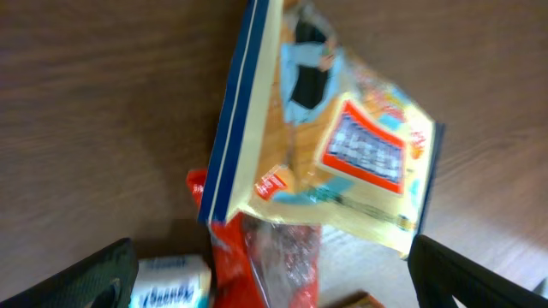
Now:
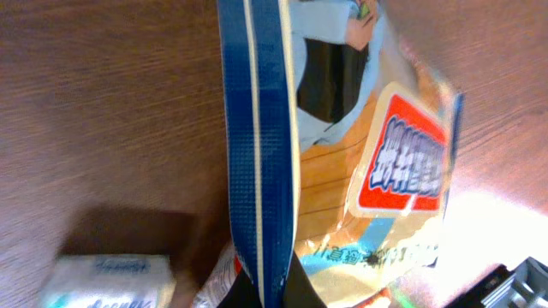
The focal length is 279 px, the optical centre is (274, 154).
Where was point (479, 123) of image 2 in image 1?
[451, 156]
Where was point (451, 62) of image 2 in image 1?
[418, 107]
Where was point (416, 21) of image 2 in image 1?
[385, 78]
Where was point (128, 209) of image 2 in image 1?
[172, 219]
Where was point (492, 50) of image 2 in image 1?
[451, 97]
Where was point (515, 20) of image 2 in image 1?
[464, 75]
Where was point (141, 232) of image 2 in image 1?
[179, 239]
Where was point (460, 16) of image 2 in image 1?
[419, 73]
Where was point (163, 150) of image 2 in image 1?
hidden
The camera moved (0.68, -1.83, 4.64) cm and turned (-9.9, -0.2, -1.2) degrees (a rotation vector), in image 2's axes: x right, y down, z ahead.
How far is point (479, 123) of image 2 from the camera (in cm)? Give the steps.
Match in image 1: (451, 156)
Lens distortion: small
Without the rotation = (451, 156) rotated by (9.9, 0.2, 1.2) degrees = (455, 111)
Parallax in x = 455 - 479 = -24 px
Pixels from centre = 455 - 274 = 181 px
Depth = (focal length · move right - pixels from centre · move ahead) / parallax = (279 · 0.68 - 181 · 4.64) / (-24) = (189.72 - 839.84) / (-24) = -650.12 / (-24) = 27.1 cm
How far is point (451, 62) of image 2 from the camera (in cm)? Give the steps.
Match in image 1: (418, 107)
Lens distortion: small
Without the rotation = (418, 107) rotated by (9.9, 0.2, 1.2) degrees = (427, 59)
Parallax in x = 427 - 451 = -24 px
Pixels from centre = 427 - 274 = 153 px
Depth = (focal length · move right - pixels from centre · move ahead) / parallax = (279 · 0.68 - 153 · 4.64) / (-24) = (189.72 - 709.92) / (-24) = -520.2 / (-24) = 21.7 cm
